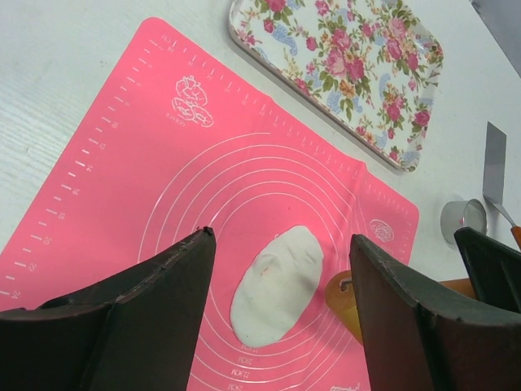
Question: Can you measure the wooden rolling pin at x=339, y=293 to the dough at x=278, y=284? Tell me briefly.
Answer: Just about 60 mm.

Question: What is the longest dimension of the dough? Tell me briefly.
Answer: Somewhere around 126 mm.

